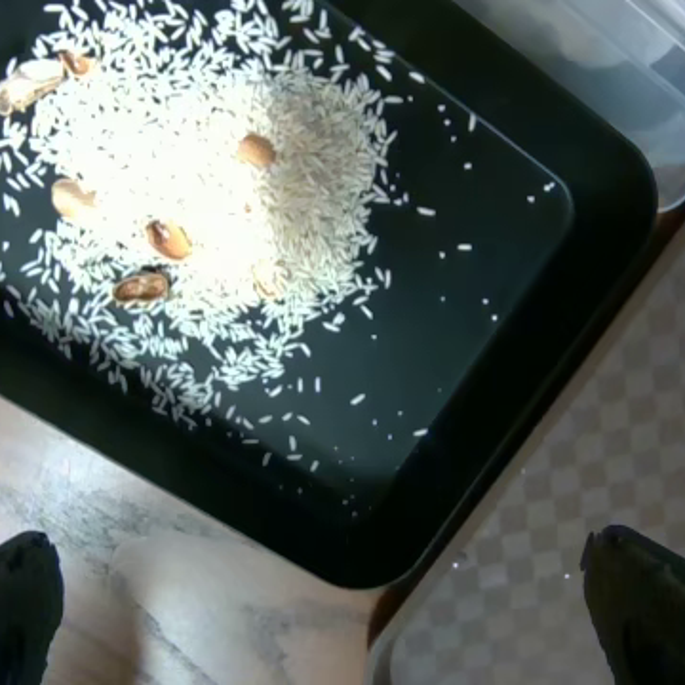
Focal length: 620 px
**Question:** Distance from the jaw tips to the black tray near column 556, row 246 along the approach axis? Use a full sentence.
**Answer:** Only counting the approach direction, the black tray near column 556, row 246 is forward of the fingertip plane by 17.1 centimeters.

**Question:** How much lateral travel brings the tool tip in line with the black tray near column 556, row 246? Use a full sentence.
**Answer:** In the left-right direction, the black tray near column 556, row 246 is displaced from the claw by 9.7 centimeters to the right.

